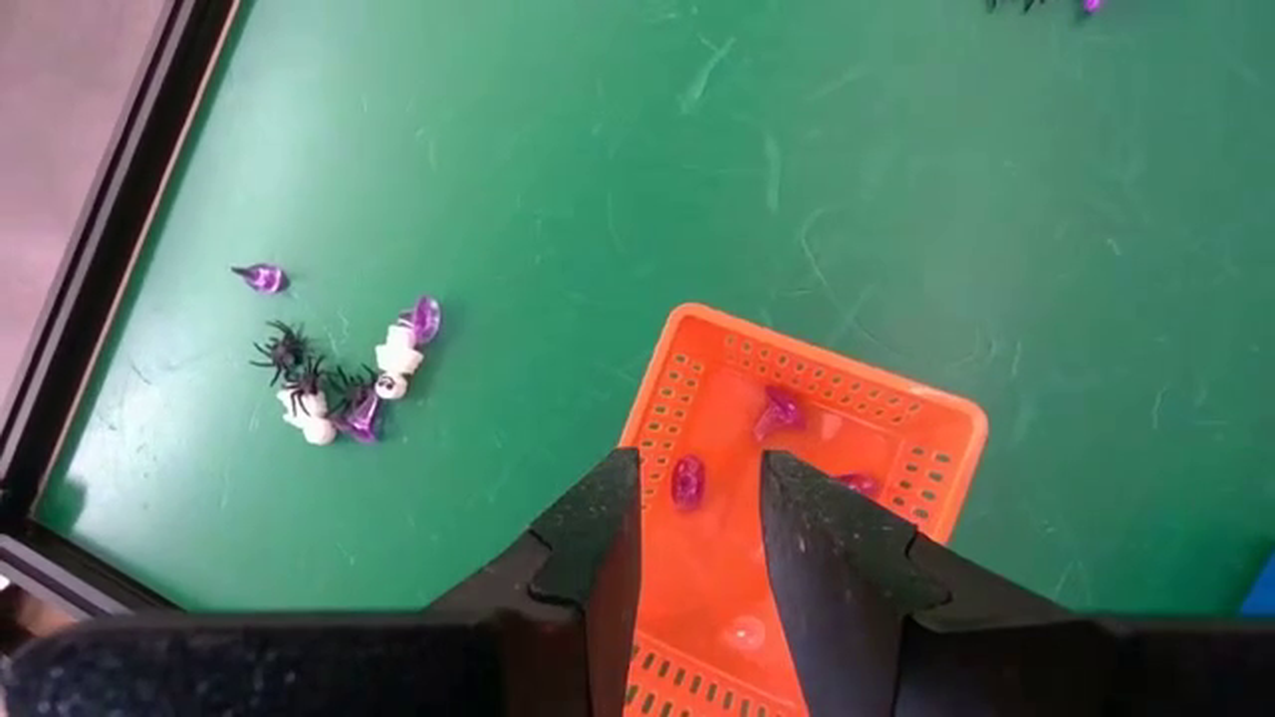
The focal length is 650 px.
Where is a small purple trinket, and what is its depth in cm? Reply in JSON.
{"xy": [688, 484], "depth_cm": 27.8}
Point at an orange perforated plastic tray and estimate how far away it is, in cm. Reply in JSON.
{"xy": [891, 429], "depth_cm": 26.1}
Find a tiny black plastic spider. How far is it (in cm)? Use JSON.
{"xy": [285, 351], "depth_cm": 33.2}
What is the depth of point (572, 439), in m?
0.298
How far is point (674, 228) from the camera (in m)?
0.296
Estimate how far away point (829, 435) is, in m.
0.270
